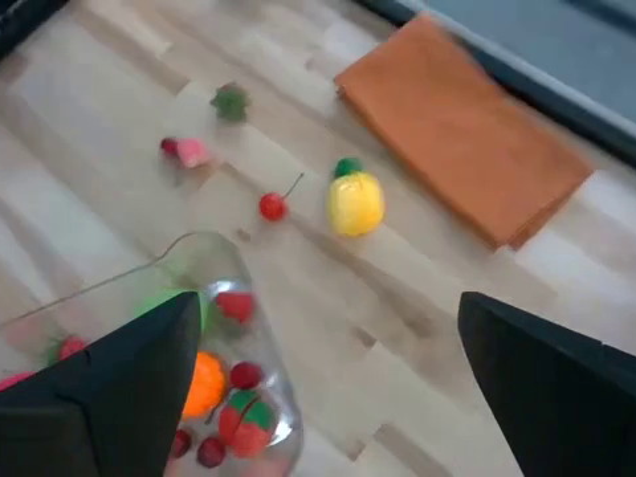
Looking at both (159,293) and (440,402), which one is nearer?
(440,402)

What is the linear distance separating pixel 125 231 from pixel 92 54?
0.733 ft

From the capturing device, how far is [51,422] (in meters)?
0.049

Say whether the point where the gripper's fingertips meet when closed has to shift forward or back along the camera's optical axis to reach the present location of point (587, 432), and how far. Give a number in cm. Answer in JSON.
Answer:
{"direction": "back", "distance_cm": 4.0}

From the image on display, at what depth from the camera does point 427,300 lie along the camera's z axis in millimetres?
382

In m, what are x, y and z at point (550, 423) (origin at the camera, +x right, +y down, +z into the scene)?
(0.041, 0.033, 0.078)

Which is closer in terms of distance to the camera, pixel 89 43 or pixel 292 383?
pixel 292 383

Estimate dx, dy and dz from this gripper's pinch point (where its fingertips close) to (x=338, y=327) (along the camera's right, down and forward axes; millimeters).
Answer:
(11, 60, 269)

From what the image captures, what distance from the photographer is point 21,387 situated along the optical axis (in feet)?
0.195

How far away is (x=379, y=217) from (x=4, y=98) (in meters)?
0.438

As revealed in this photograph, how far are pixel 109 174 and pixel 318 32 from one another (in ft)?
0.887

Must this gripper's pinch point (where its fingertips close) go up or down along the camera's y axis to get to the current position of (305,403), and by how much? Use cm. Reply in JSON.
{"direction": "down", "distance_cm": 12.0}

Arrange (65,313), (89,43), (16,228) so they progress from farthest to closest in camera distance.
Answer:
1. (89,43)
2. (16,228)
3. (65,313)

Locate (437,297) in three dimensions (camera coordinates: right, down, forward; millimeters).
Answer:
(105, 52, 383)

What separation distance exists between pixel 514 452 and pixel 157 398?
7.2 centimetres

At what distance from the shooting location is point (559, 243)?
1.286ft

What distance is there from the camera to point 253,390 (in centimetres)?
34.9

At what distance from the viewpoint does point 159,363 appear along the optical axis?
79 millimetres

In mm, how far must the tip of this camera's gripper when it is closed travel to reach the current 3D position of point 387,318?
280

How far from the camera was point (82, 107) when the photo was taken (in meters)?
0.459

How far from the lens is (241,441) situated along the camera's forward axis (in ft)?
1.033

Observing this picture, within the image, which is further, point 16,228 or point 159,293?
point 16,228

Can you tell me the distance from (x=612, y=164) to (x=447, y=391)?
264 millimetres

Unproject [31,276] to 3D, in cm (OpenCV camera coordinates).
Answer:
(-27.7, 3.6, 40.5)

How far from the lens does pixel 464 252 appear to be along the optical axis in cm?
39.3

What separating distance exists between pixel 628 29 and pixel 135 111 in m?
1.707

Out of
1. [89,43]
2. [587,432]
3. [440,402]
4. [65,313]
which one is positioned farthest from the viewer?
[89,43]
